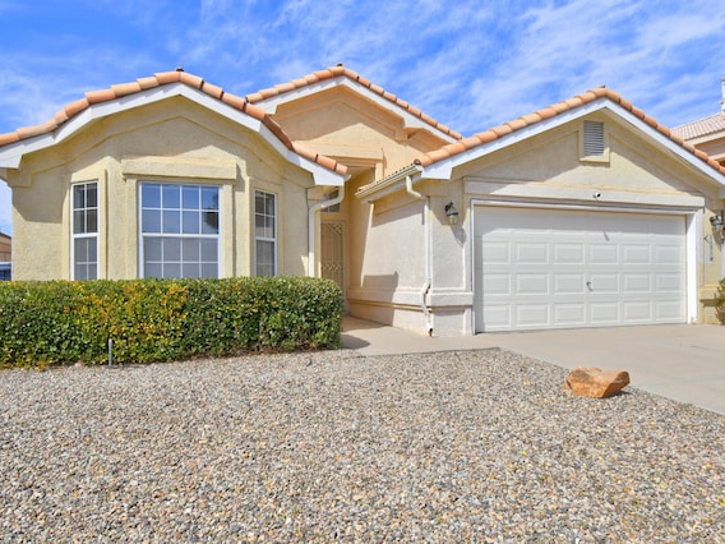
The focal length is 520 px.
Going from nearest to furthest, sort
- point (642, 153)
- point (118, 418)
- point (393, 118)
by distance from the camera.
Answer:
point (118, 418) → point (642, 153) → point (393, 118)

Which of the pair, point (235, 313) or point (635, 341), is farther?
point (635, 341)

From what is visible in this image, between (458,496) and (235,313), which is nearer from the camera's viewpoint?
(458,496)

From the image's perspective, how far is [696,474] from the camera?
346 centimetres

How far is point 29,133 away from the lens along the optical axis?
8.50 meters

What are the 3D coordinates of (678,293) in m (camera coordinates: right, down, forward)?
(7.12, 0.47, 11.64)

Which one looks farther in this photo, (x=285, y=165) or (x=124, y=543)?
(x=285, y=165)

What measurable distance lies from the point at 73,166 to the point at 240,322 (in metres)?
4.15

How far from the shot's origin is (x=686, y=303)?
11697 mm

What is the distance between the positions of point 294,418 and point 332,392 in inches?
35.5

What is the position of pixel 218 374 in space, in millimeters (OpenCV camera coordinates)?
(-1767, 1265, 6445)

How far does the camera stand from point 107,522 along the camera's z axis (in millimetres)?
2890

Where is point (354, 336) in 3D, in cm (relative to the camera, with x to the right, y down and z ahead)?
(-16, 124, 1000)

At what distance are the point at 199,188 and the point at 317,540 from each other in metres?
7.36

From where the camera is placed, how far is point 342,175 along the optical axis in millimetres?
9968

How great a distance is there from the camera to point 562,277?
1069 cm

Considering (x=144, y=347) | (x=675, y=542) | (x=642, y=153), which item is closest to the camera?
(x=675, y=542)

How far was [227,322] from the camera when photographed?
25.2ft

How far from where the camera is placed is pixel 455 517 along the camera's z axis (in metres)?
2.92

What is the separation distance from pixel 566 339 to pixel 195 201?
22.9 ft

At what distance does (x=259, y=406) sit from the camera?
16.5 feet

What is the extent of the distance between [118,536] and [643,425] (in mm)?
4067

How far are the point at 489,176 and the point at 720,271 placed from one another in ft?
20.2
